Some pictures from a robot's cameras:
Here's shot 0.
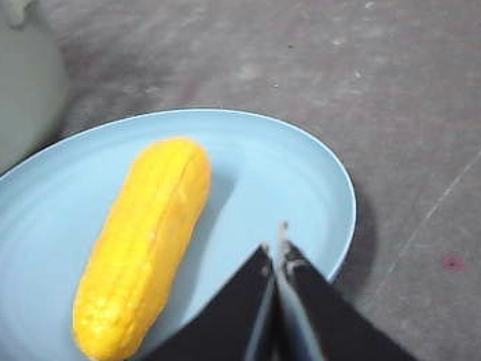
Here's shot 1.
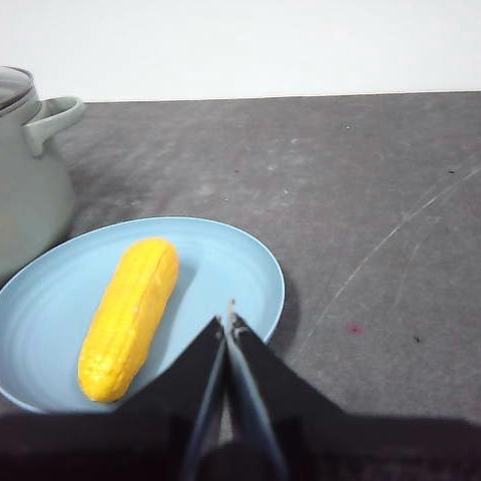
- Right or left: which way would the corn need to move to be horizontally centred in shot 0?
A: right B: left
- A
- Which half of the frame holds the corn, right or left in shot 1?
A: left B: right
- A
